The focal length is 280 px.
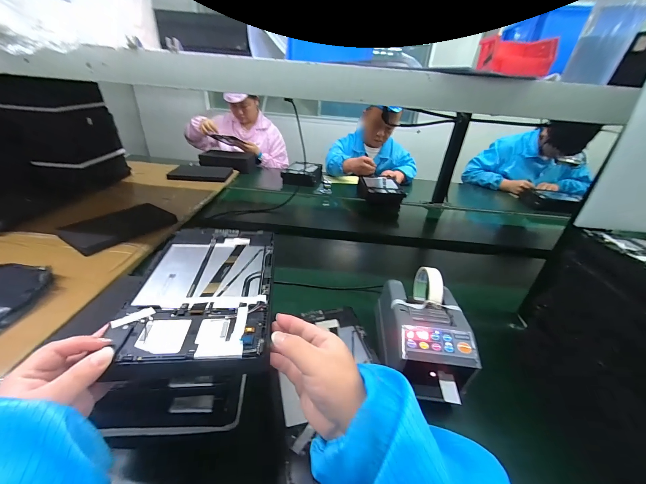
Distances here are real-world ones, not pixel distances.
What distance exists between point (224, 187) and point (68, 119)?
1.724 feet

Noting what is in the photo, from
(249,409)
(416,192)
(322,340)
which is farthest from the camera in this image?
(416,192)

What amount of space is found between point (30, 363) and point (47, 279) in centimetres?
47.5

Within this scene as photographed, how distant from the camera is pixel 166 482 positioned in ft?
1.263

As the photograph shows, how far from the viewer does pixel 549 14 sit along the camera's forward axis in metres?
0.604

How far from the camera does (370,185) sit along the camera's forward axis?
3.756ft

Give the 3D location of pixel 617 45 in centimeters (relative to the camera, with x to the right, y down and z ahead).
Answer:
(49.8, -33.2, 46.7)

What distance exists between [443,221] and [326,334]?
2635 millimetres

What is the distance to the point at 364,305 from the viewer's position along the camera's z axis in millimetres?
636

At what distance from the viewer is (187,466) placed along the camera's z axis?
1.319 ft

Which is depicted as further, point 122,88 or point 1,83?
point 122,88

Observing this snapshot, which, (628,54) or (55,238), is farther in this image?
(55,238)

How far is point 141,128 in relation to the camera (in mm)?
2176

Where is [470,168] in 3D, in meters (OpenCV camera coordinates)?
(0.836, -0.415, 1.565)

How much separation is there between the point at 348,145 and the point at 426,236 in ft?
2.000

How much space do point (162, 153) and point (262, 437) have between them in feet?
8.209

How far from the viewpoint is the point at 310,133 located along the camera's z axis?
203.6 cm

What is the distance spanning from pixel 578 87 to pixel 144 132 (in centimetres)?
262.2

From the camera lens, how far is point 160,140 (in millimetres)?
2266

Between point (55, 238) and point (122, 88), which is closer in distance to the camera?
point (55, 238)

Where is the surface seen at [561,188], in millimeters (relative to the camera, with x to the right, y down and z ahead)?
(1323, -297, 1534)

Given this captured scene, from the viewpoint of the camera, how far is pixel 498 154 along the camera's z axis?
1.492m

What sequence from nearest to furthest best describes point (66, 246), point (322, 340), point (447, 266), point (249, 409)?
point (322, 340)
point (249, 409)
point (66, 246)
point (447, 266)
